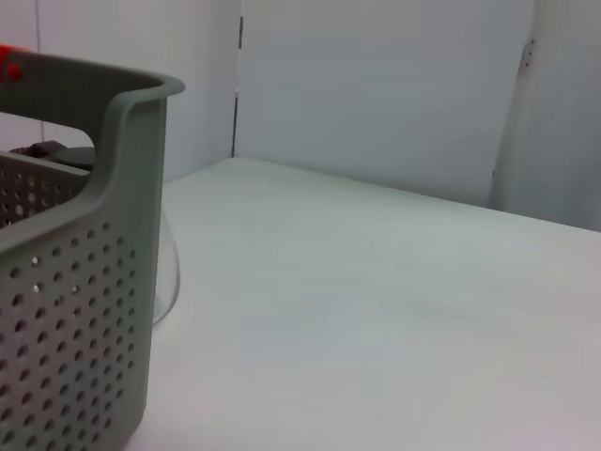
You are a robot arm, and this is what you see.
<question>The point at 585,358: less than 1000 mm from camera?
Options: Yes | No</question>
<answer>Yes</answer>
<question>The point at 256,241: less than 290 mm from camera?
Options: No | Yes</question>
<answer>No</answer>
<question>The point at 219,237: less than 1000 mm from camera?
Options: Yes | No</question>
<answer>Yes</answer>
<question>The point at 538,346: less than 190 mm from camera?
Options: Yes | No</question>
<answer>No</answer>
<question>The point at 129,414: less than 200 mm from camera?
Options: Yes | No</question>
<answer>No</answer>
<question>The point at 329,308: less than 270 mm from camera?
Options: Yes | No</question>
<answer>No</answer>
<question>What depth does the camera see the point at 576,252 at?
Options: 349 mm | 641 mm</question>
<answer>641 mm</answer>
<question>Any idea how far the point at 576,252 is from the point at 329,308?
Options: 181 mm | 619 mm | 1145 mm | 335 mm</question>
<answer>335 mm</answer>
